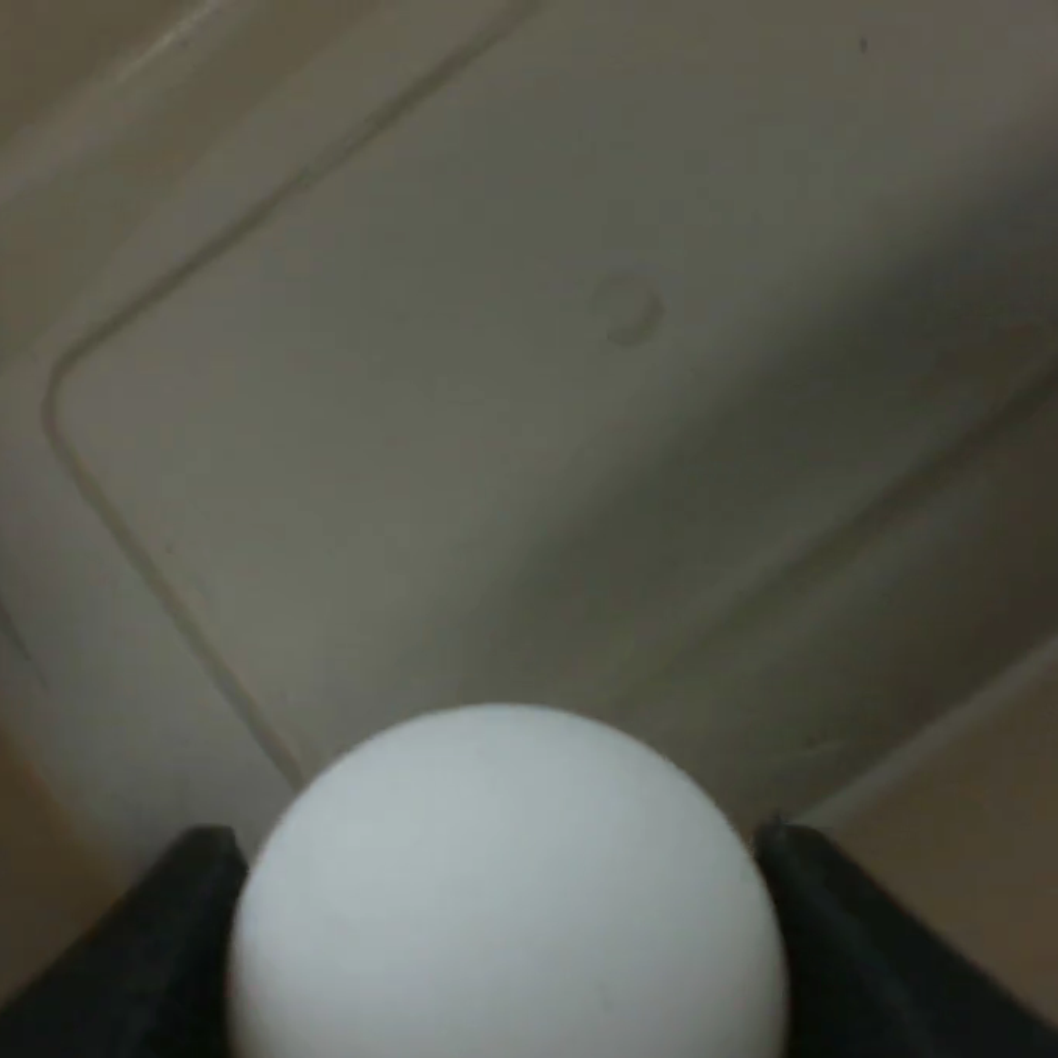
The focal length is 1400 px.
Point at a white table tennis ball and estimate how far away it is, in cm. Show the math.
Location: (511, 952)
Endpoints: (239, 913), (772, 913)
Apparent size = 772 - 239 = 533 px
Physical size ≈ 3.8 cm
Depth = focal length · physical size / apparent size = 1400 · 3.8 / 533 = 10.0 cm
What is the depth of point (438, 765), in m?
0.102
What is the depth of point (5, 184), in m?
0.226
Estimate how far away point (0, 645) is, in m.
0.221
